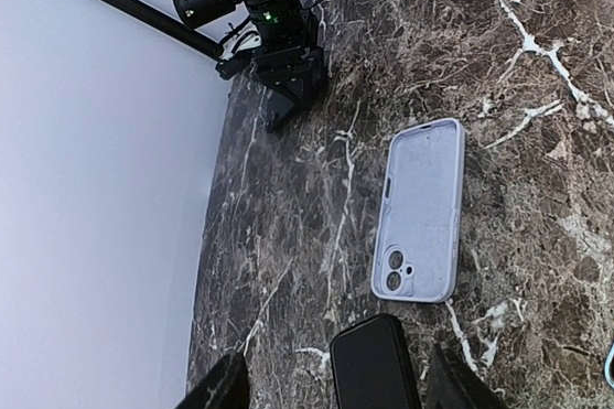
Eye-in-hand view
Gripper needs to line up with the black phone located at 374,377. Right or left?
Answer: right
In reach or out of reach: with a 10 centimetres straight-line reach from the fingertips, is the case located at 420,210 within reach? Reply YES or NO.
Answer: NO
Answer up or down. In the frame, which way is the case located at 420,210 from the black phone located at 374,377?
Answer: up
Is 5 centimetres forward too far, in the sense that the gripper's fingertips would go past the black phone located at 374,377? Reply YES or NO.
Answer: NO
